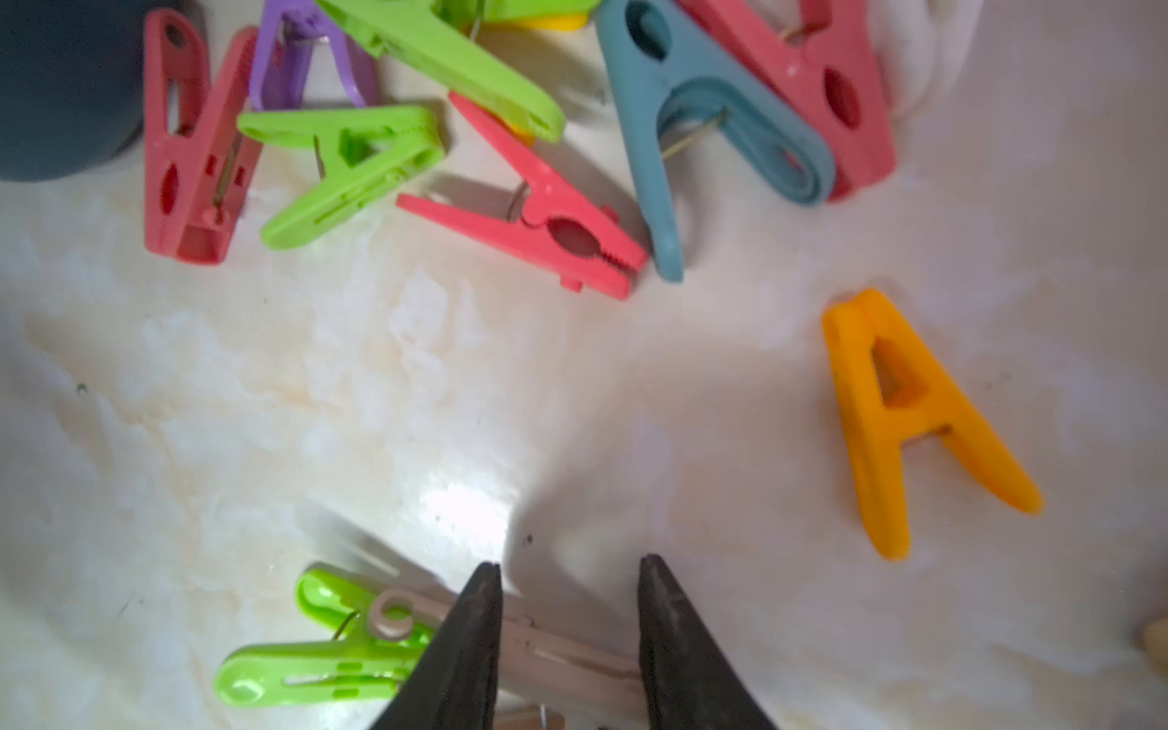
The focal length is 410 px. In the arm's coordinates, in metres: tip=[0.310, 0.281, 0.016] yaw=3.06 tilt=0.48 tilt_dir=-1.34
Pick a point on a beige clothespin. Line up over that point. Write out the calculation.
Beige clothespin: at (568, 655)
Going straight down, the gripper lands at: (579, 576)
Error right in the picture: about -0.002 m
Error up in the picture: about -0.015 m
Picture right, in the arm's axes = (cos(yaw), sin(yaw)) = (cos(3.06), sin(3.06)) = (-0.997, 0.082)
Picture up, in the arm's axes = (-sin(yaw), cos(yaw)) = (-0.082, -0.997)
Move = error right * picture right + error up * picture up = -0.002 * (-0.997, 0.082) + (-0.015) * (-0.082, -0.997) = (0.003, 0.015) m
New position = tip + move = (0.310, 0.281) + (0.003, 0.015) = (0.313, 0.296) m
Distance to move = sqrt(0.003^2 + 0.015^2) = 0.015 m
Lined up before moving (within 0.02 m)? 0.015 < 0.02, so yes
